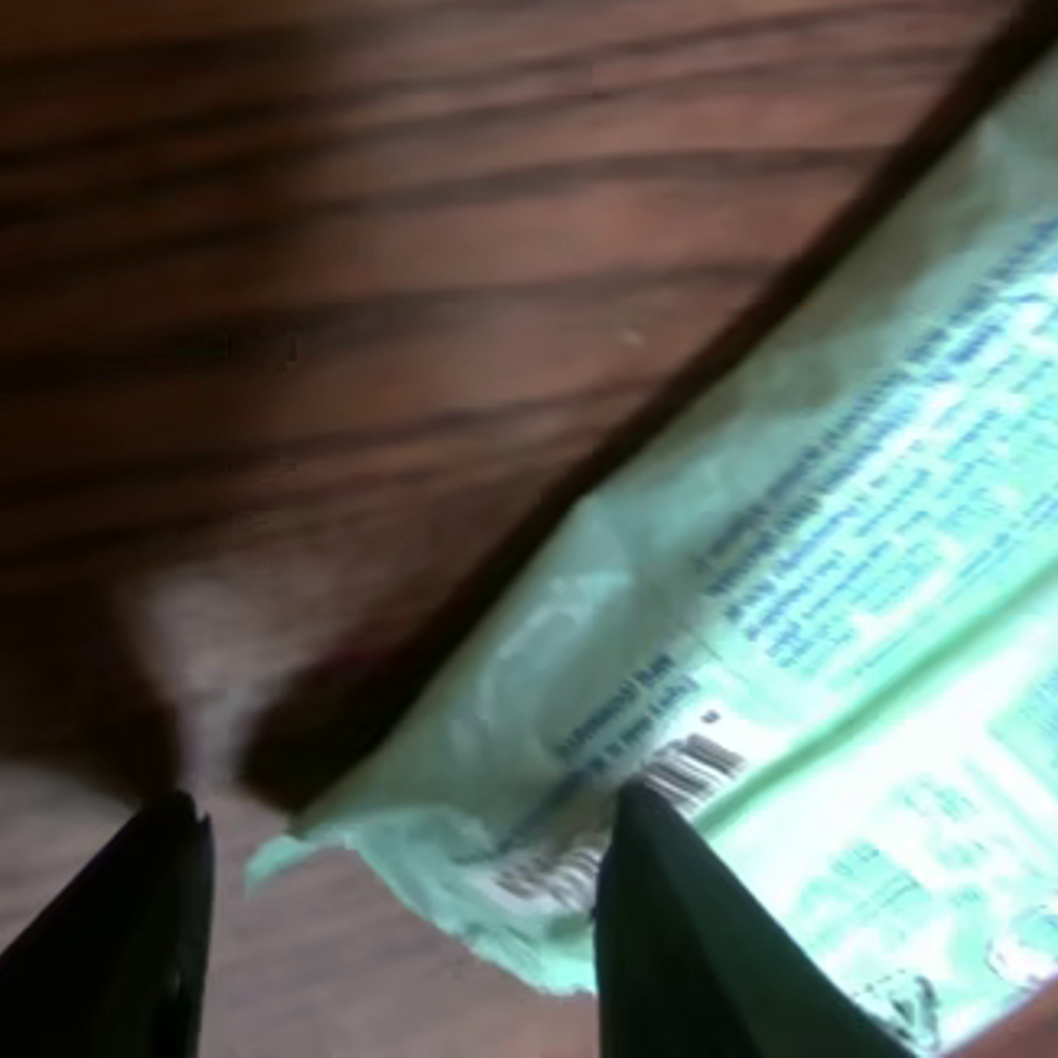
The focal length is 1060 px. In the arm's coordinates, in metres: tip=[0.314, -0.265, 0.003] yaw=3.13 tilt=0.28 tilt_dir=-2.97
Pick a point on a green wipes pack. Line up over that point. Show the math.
Green wipes pack: pixel (974, 616)
Where the gripper would land: (380, 849)
Gap right in the picture: about 0.052 m
Gap up in the picture: about 0.022 m
Picture right, in the arm's axes = (cos(yaw), sin(yaw)) = (cos(3.13), sin(3.13)) = (-1.000, 0.012)
Picture up, in the arm's axes = (-sin(yaw), cos(yaw)) = (-0.012, -1.000)
Move = gap right * picture right + gap up * picture up = 0.052 * (-1.000, 0.012) + 0.022 * (-0.012, -1.000) = (-0.052, -0.021) m
Target = tip + move = (0.314, -0.265) + (-0.052, -0.021) = (0.262, -0.286) m
Distance to move = sqrt((-0.052)^2 + (-0.021)^2) = 0.056 m
Lined up before the move (within 0.02 m)? 0.056 >= 0.02, so no
